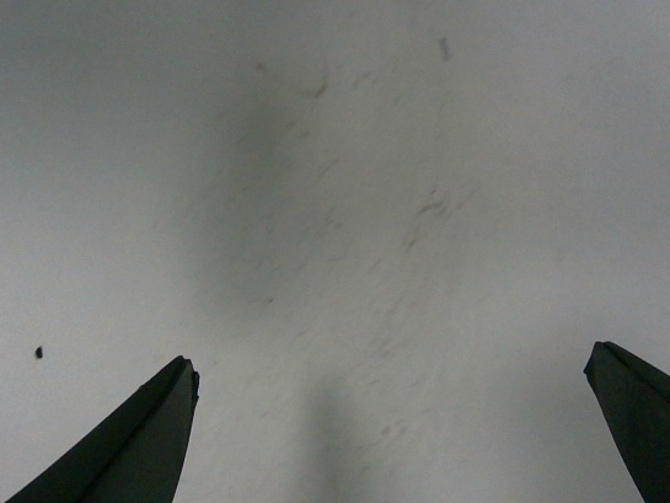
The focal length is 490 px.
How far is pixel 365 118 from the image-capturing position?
176 mm

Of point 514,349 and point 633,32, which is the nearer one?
point 514,349

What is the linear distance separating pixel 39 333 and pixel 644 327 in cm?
20.1

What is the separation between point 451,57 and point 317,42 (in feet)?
0.17

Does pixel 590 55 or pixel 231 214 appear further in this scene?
pixel 590 55

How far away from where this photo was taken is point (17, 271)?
0.15 metres

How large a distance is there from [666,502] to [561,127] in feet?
0.47

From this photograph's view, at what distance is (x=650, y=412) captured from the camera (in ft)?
0.27

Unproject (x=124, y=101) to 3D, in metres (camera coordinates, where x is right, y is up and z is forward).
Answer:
(-0.070, 0.050, 0.162)

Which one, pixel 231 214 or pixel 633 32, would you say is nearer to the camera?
pixel 231 214

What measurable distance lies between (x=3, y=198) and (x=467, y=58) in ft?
0.56

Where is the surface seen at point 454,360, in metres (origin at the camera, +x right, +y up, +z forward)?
(0.039, -0.036, 0.162)

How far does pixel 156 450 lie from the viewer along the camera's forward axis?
0.08 metres

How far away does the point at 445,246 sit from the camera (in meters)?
0.17

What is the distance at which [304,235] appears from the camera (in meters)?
0.16

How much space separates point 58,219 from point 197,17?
0.09 metres

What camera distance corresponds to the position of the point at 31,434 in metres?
0.14

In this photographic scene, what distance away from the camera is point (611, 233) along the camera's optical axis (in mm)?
182

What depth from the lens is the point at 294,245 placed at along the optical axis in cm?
16.1

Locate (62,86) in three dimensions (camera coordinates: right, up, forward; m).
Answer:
(-0.090, 0.054, 0.160)

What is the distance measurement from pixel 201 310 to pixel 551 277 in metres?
0.12
